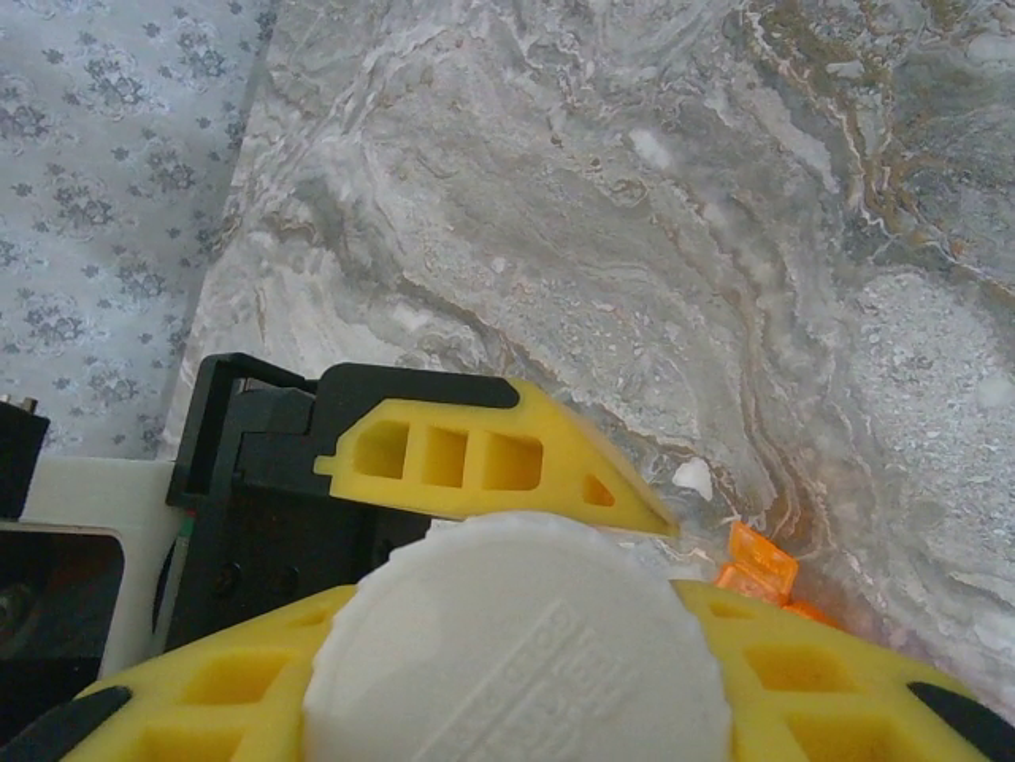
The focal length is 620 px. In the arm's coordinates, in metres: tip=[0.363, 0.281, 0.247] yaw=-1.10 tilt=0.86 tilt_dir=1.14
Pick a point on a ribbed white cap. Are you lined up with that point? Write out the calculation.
Ribbed white cap: pixel (524, 651)
Going straight down, the gripper lands at: (815, 534)
Gap right in the image: about 0.022 m (measured parallel to the ground, though from here the point appears left of the landing spot)
Gap up in the image: about 0.003 m
Image right, in the arm's axes = (cos(yaw), sin(yaw)) = (cos(-1.10), sin(-1.10)) = (0.454, -0.891)
Image up, in the arm's axes = (-sin(yaw), cos(yaw)) = (0.891, 0.454)
Move = gap right * image right + gap up * image up = 0.022 * (0.454, -0.891) + 0.003 * (0.891, 0.454) = (0.013, -0.018) m
Goal = tip + move = (0.363, 0.281) + (0.013, -0.018) = (0.376, 0.263) m
Distance to move = sqrt(0.013^2 + (-0.018)^2) = 0.022 m
Lined up (within 0.02 m)? 0.022 >= 0.02, so no
